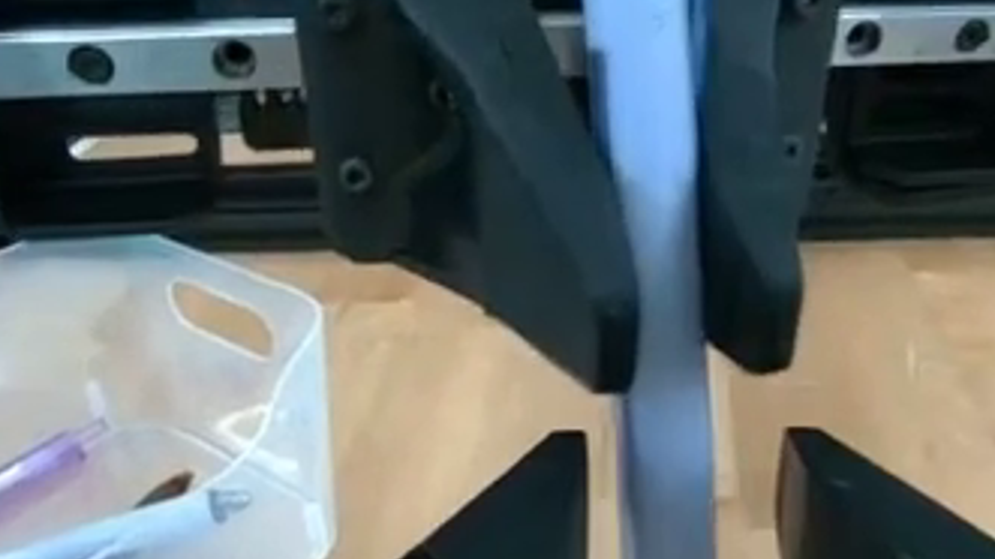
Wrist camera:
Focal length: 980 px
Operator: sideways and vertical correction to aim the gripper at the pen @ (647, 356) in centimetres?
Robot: left 0.5, then up 1.6
